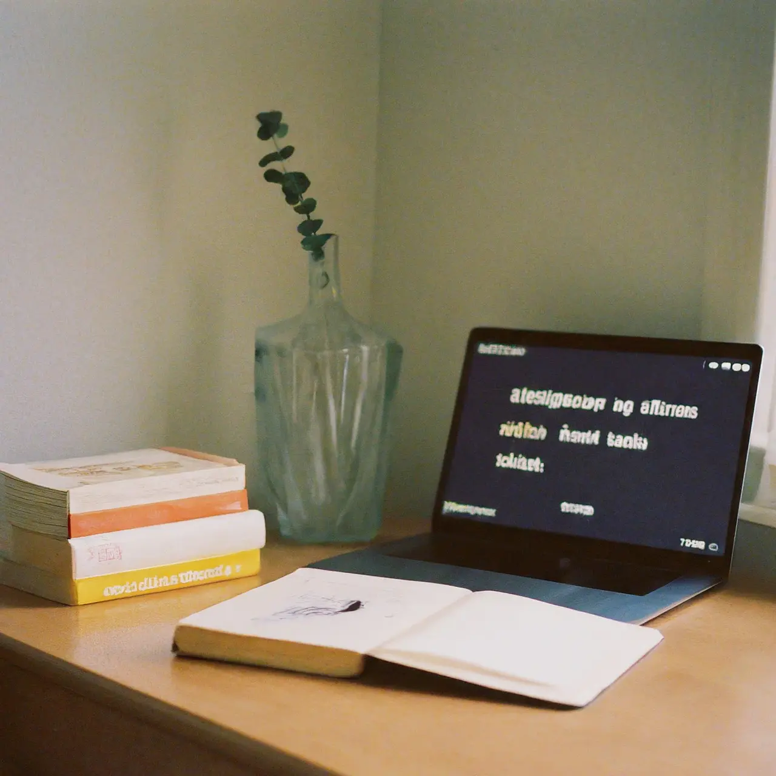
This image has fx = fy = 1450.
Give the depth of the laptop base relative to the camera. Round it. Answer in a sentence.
I'd say 36 in.
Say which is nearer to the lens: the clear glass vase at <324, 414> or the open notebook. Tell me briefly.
Should be the open notebook.
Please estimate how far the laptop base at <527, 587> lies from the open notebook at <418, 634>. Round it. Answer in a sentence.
I get 5 in.
